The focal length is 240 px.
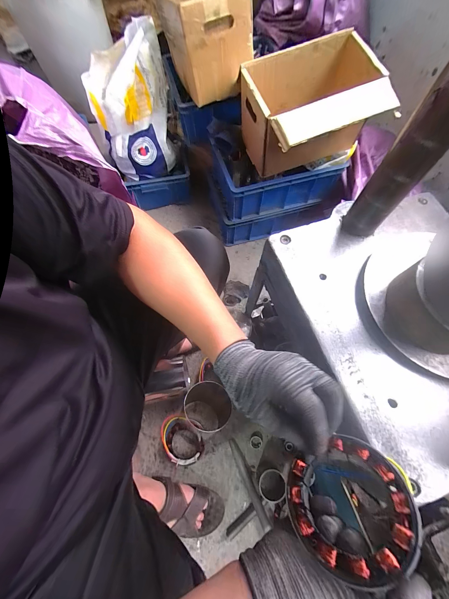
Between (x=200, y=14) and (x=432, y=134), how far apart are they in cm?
64.3

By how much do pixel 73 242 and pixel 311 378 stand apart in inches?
11.45

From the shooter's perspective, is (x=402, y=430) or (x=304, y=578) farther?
(x=402, y=430)

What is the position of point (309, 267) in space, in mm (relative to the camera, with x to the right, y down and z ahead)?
(160, -60, 457)

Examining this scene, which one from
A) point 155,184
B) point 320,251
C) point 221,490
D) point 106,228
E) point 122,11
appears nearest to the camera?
point 106,228

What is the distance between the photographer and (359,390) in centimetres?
37.3

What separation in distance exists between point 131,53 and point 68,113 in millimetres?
267

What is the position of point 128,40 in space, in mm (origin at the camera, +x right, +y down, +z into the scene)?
(-271, -733, 687)

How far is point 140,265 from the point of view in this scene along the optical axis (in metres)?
0.334

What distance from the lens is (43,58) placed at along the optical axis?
3.528 ft

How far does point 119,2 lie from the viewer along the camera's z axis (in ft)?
4.049

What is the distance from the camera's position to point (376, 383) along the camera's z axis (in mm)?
378

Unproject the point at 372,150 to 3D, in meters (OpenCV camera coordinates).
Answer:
(0.494, -0.498, 0.812)

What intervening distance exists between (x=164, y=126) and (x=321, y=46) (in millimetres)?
515

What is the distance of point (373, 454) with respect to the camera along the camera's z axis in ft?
0.852

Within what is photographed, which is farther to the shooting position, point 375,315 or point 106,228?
point 375,315

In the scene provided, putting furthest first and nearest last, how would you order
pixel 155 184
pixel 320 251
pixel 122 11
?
1. pixel 122 11
2. pixel 155 184
3. pixel 320 251

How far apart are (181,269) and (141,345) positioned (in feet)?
0.598

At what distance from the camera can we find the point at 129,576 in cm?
29.8

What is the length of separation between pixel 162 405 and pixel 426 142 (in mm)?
833

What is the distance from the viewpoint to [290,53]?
62.0cm

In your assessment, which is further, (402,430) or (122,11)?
(122,11)

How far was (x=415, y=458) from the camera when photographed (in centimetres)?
33.9
